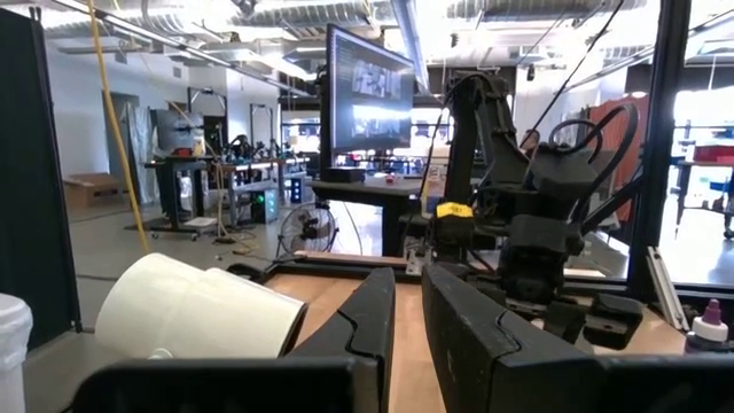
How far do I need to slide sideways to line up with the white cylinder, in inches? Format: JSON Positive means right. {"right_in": -6.1}
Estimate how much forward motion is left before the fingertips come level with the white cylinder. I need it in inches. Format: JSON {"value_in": 6.4}
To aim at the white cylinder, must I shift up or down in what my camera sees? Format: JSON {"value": "down"}
